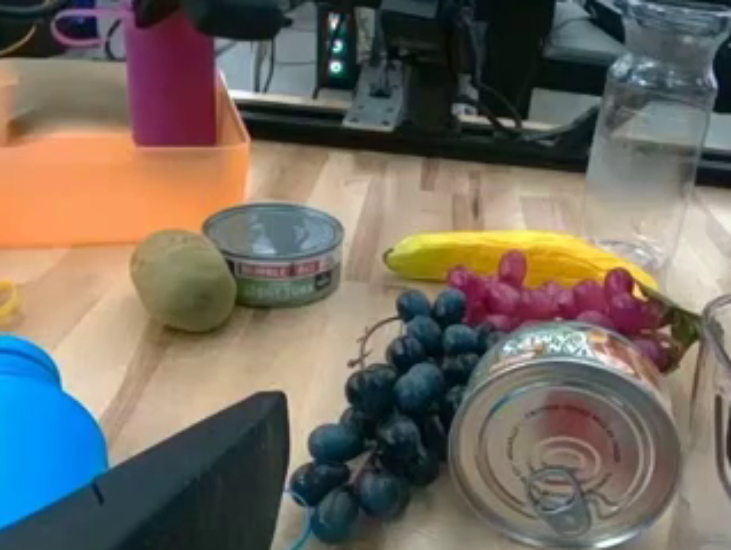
The true width of the kiwi at column 180, row 272 is 51 millimetres.
Along the camera's viewing axis, the orange bin at column 54, row 180 is 459 millimetres out.
From where the picture was taken, the banana at column 564, row 258 is about 466 millimetres away.
The estimated depth of the kiwi at column 180, row 272 from the camera is 390 millimetres.
